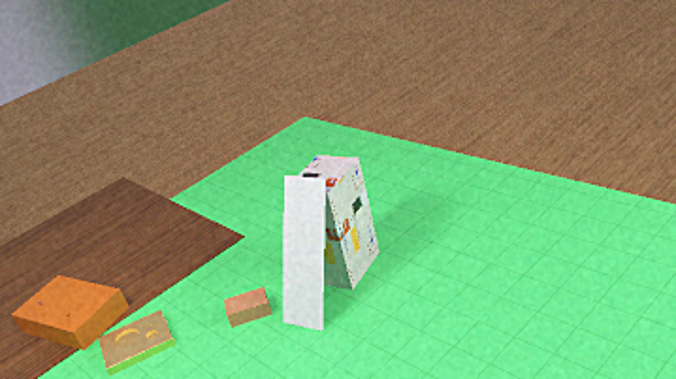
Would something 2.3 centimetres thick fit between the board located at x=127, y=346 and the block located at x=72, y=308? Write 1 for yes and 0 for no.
0

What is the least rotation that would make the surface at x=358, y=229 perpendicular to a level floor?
0°

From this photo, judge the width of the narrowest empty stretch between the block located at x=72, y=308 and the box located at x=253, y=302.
15.2 centimetres

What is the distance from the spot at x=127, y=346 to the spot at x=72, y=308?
10.9 centimetres

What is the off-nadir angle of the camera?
60°

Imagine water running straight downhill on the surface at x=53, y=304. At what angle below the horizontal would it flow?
0°

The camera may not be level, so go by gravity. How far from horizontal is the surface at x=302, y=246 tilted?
63°

